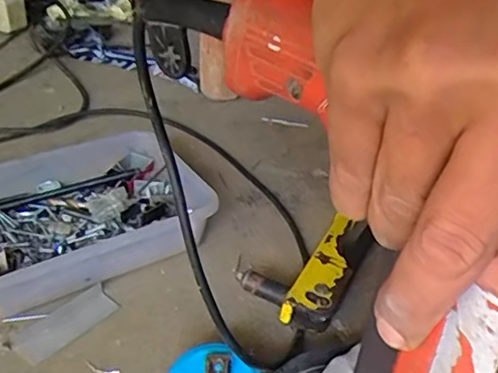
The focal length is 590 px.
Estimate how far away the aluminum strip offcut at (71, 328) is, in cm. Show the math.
Edge pixels: (16, 353), (111, 298)
Real size ≈ 8.8 cm
Size in pixels = √((111 − 16)² + (353 − 298)²) = 110 px
Depth = focal length × real size / size in pixels = 590 × 8.8 / 110 = 47.2 cm
